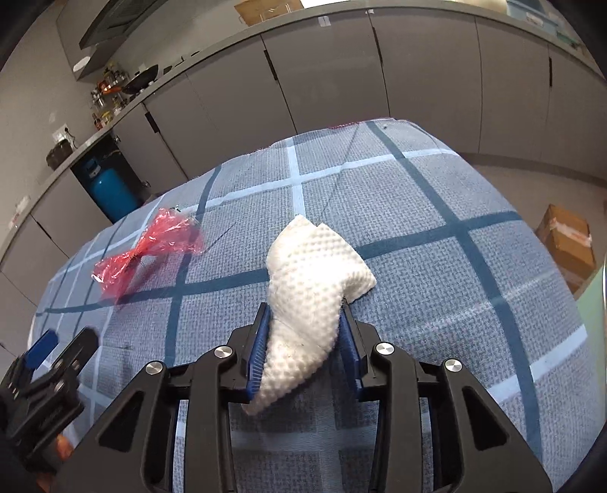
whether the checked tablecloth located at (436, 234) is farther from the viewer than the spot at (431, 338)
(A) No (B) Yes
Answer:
B
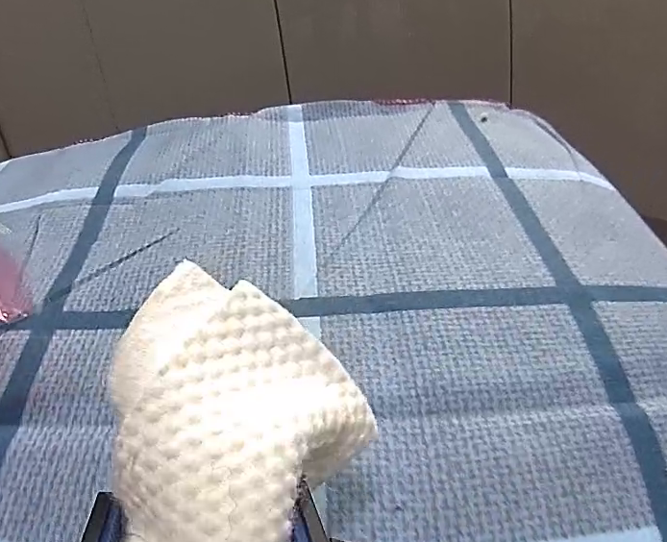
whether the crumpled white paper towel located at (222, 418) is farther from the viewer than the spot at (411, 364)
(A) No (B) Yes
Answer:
A
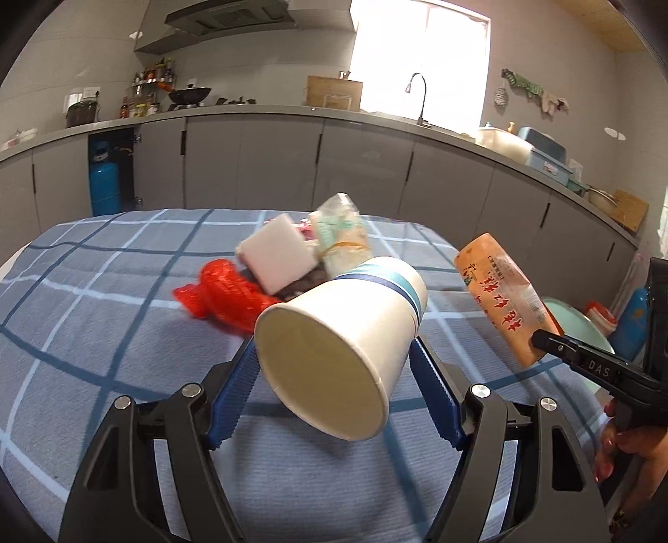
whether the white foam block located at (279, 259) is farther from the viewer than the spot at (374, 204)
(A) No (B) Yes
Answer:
A
